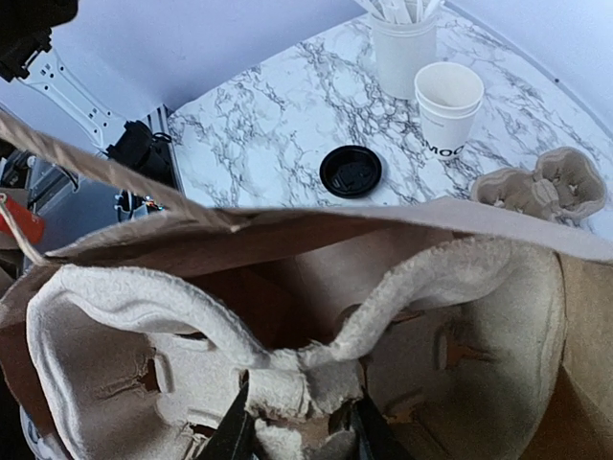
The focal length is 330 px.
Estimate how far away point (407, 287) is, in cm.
6.8
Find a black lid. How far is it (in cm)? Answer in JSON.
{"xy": [350, 170], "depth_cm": 48.6}
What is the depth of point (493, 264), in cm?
7.5
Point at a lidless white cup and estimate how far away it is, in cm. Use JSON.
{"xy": [450, 90], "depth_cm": 39.6}
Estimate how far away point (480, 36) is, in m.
0.54
